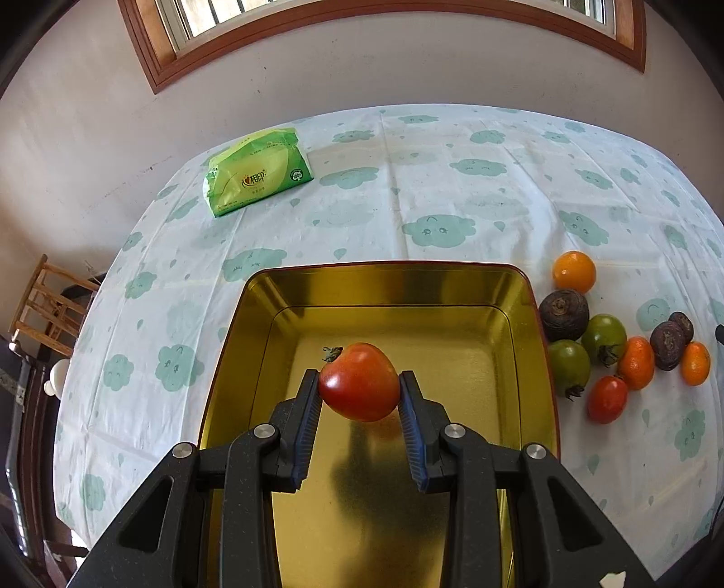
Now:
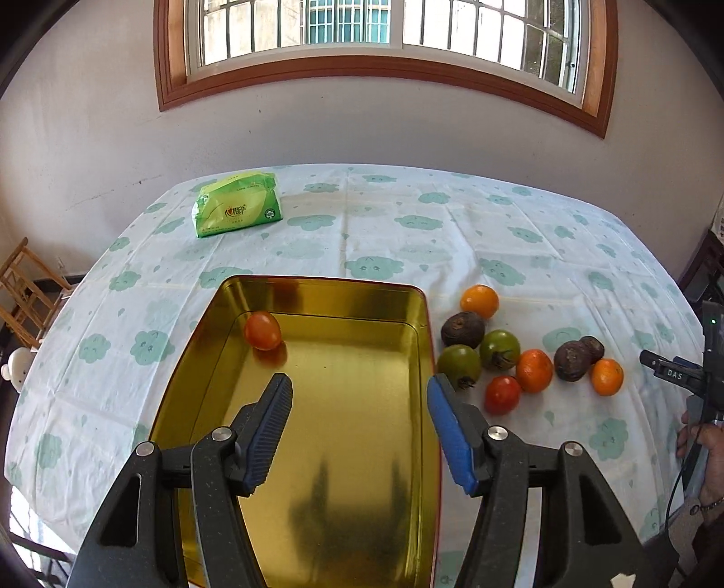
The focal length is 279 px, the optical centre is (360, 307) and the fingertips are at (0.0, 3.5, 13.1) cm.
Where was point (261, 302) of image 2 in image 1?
[301, 295]
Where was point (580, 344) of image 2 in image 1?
[675, 326]
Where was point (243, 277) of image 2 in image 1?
[272, 271]
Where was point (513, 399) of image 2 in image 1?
[621, 404]
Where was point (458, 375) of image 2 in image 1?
[567, 383]
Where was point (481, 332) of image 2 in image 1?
[587, 319]
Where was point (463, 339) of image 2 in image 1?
[567, 330]
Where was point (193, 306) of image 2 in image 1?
[219, 306]
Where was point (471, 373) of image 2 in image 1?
[582, 380]
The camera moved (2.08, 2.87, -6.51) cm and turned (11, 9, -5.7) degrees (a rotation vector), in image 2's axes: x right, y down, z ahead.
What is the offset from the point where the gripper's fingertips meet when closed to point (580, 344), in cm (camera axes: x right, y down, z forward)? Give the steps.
In image 1: (675, 326)
Lens distortion: too large to triangulate
Estimated depth ≈ 20.8 cm
Right of the camera ≈ 21.4 cm
Down from the camera ≈ 3.6 cm
From the fingertips = (right, down, depth) − fingertips = (21.4, 3.6, 20.8) − (0.0, 3.5, 13.1) = (21.4, 0.1, 7.7) cm
Between the fingers? no
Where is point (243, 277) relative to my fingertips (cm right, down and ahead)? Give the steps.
In image 1: (272, 271)
Lens distortion: small
With the camera's turn undone = (272, 271) rotated by (-11, -9, 5.7) degrees = (224, 313)
Parallax in y = 313 − 277 = 36 px
Pixels from centre = 313 − 307 = 6 px
Depth = (focal length × move down − pixels from centre × move ahead) ÷ parallax = (279 × 2.87 − 6 × (-6.51)) ÷ 36 = (800.73 − (-39.06)) ÷ 36 = 839.79 ÷ 36 = 23.3 cm
Right of the camera ≈ -10.4 cm
Down from the camera ≈ -2.7 cm
From the fingertips = (right, down, depth) − fingertips = (-10.4, -2.7, 23.3) − (0.0, 3.5, 13.1) = (-10.4, -6.2, 10.2) cm
Between the fingers? no
